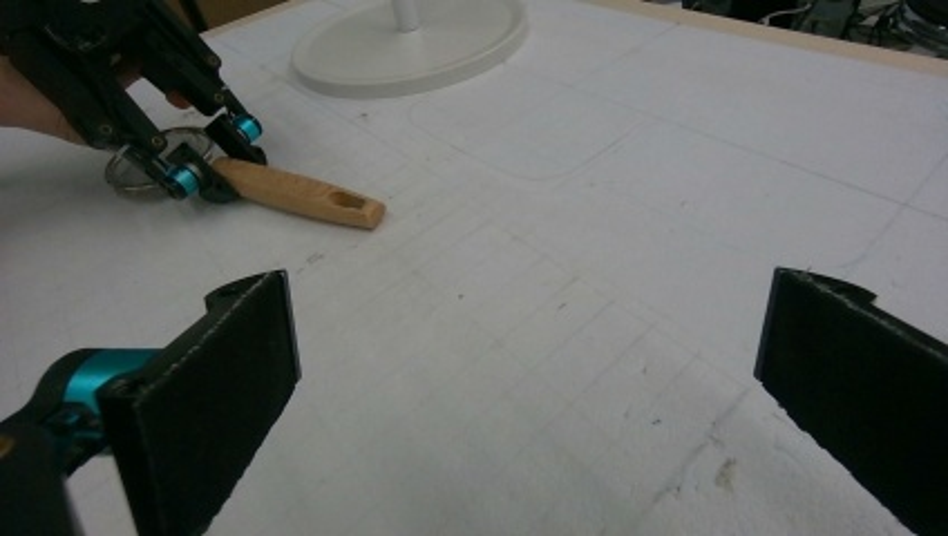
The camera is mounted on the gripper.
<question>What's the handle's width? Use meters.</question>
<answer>About 0.022 metres</answer>
